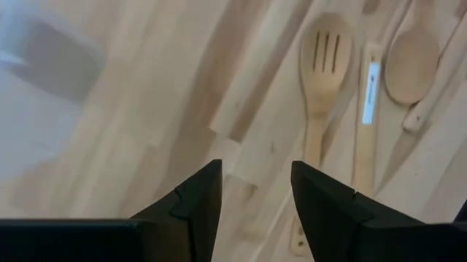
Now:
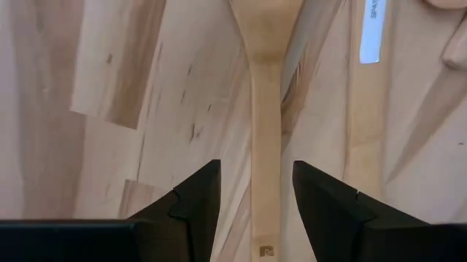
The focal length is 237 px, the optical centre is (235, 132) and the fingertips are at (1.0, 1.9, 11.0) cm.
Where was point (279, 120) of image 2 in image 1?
[320, 147]
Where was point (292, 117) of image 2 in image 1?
[325, 149]
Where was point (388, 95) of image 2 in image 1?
[376, 142]
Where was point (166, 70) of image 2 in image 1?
[264, 114]
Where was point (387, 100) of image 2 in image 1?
[375, 145]
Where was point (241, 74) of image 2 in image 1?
[302, 124]
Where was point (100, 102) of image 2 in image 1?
[225, 126]
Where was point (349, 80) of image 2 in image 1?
[356, 132]
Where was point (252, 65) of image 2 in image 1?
[310, 118]
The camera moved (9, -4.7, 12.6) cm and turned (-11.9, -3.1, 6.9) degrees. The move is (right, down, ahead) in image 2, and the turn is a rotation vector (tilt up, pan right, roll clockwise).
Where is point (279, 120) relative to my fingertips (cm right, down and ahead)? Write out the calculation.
Same point in image 1: (320, 147)
Lens distortion: small
Without the rotation = (320, 147) rotated by (11.9, 3.1, -6.9) degrees = (334, 86)
Shift in x = 334 − 279 = 55 px
Pixels from centre = 334 − 235 = 99 px
Depth = (focal length × move right − pixels from centre × move ahead) / shift = (237 × 9 − 99 × 12.6) / 55 = (2133 − 1247.4) / 55 = 885.6 / 55 = 16.1 cm
Right of the camera = (x − centre x) × depth / focal length = (279 − 235) × 16.1 / 237 = 3.0 cm
Down from the camera = (y − centre y) × depth / focal length = (120 − 132) × 16.1 / 237 = -0.8 cm
Offset = (right, down, depth) − fingertips = (3.0, -0.8, 16.1) − (1.0, 1.9, 11.0) = (2.0, -2.7, 5.1) cm
Would closing now pinch that exact spot? no
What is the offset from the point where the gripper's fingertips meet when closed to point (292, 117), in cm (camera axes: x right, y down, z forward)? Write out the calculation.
Same point in image 1: (325, 149)
Lens distortion: small
Without the rotation = (325, 149) rotated by (11.9, 3.1, -6.9) degrees = (340, 87)
Shift in x = 340 − 292 = 48 px
Pixels from centre = 340 − 235 = 105 px
Depth = (focal length × move right − pixels from centre × move ahead) / shift = (237 × 9 − 105 × 12.6) / 48 = (2133 − 1323) / 48 = 810 / 48 = 16.9 cm
Right of the camera = (x − centre x) × depth / focal length = (292 − 235) × 16.9 / 237 = 4.1 cm
Down from the camera = (y − centre y) × depth / focal length = (117 − 132) × 16.9 / 237 = -1.1 cm
Offset = (right, down, depth) − fingertips = (4.1, -1.1, 16.9) − (1.0, 1.9, 11.0) = (3.1, -3.0, 5.9) cm
Would closing now pinch that exact spot? no
